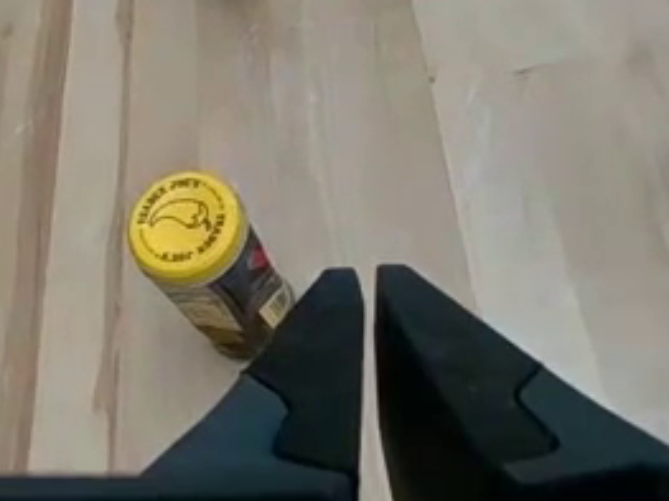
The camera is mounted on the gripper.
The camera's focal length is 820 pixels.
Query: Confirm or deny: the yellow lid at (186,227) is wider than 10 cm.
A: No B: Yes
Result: A
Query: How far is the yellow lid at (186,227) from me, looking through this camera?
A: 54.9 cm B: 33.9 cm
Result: B
